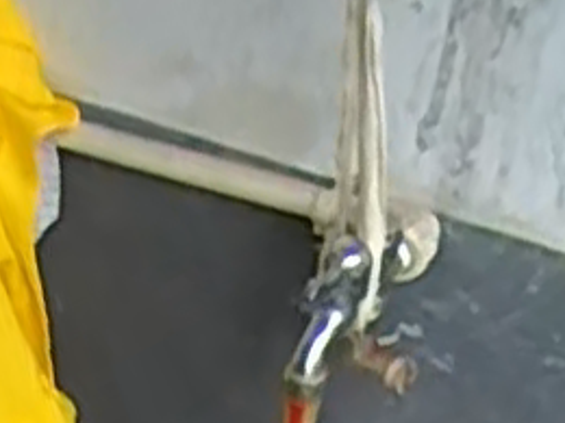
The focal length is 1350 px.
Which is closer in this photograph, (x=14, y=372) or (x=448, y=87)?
(x=448, y=87)

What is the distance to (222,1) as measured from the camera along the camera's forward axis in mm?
898

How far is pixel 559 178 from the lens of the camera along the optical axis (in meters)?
0.798

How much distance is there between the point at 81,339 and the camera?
3.299 ft

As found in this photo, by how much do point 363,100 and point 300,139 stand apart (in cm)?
16.9

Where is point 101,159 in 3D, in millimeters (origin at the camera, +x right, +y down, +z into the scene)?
(-125, -36, 925)

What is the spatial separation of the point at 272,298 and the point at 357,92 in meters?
0.262

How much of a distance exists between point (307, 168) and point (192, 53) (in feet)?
0.416

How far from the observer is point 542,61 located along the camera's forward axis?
0.778 meters

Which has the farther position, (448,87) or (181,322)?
(181,322)

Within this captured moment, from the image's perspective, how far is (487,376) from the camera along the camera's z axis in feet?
2.850

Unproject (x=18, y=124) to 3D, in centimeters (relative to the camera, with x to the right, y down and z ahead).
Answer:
(-17.5, -5.8, 89.1)

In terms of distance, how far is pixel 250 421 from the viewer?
981 millimetres

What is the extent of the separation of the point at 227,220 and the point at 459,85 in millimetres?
193

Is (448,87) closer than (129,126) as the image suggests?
Yes

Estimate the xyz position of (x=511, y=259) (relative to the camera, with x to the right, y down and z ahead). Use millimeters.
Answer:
(138, 29, 837)

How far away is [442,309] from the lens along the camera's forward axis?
861mm

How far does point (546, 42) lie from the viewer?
771mm

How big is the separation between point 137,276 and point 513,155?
0.967ft

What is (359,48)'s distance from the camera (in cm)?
68.7

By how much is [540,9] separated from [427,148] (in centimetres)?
11.0
